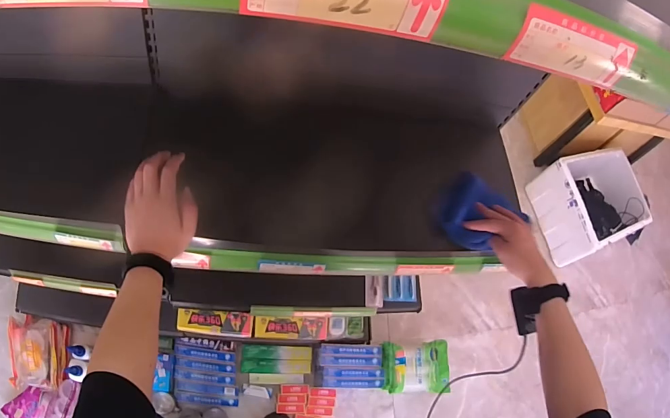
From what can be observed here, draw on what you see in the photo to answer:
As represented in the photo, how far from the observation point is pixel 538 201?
1748 mm

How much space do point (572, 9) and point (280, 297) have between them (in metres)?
0.84

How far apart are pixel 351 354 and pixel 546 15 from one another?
1213 millimetres

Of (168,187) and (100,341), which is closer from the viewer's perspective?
(100,341)

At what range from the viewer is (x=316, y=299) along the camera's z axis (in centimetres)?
93.1

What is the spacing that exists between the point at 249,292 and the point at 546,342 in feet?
2.09

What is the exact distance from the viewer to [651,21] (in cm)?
17.3

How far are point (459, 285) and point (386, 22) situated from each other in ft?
5.18

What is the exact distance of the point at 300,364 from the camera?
1300 millimetres

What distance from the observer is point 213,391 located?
47.22 inches

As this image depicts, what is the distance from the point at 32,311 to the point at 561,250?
6.871ft

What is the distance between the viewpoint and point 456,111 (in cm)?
69.1

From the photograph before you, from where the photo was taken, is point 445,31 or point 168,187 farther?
point 168,187

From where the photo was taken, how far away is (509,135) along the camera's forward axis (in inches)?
74.63

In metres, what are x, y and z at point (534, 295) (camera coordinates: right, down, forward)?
(0.253, 0.115, 0.478)

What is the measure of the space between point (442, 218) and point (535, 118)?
5.433 ft

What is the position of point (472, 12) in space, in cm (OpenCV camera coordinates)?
(6.5, -8.9, 16.9)

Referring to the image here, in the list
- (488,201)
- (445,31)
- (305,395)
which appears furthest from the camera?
(305,395)

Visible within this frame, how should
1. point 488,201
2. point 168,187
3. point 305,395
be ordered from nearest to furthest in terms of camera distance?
point 168,187 → point 488,201 → point 305,395

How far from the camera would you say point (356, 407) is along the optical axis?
4.281 ft

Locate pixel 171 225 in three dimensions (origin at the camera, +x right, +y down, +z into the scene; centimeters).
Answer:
(-19.1, 2.2, 46.2)

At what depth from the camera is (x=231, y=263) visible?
518mm
